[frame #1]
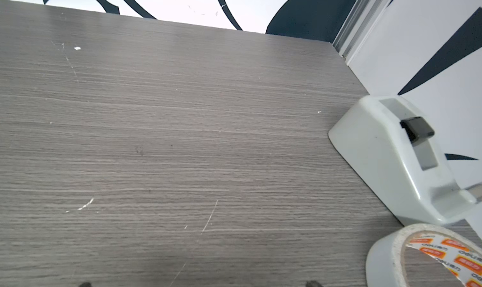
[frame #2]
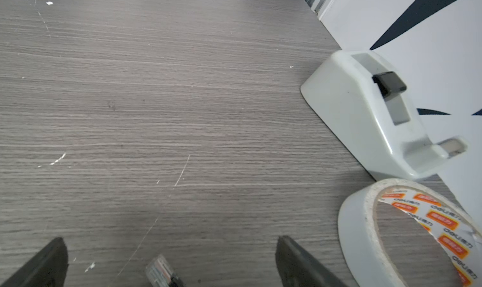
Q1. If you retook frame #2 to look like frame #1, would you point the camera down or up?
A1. Up

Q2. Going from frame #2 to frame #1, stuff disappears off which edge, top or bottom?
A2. Bottom

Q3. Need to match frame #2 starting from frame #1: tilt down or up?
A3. Down

